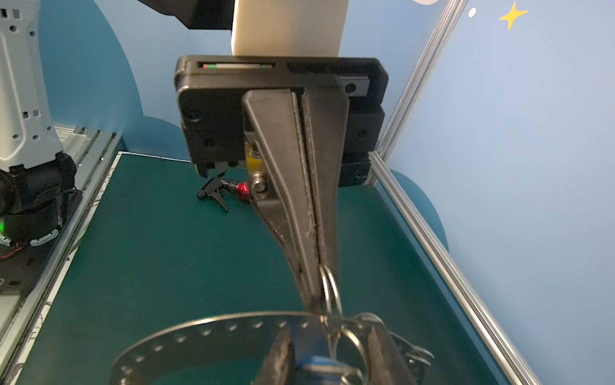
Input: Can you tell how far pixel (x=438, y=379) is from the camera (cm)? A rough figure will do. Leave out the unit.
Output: 52
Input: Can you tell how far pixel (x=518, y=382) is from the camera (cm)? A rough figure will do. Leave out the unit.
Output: 47
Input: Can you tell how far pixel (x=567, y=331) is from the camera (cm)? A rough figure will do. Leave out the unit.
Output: 46
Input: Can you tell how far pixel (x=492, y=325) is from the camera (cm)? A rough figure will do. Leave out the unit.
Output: 53
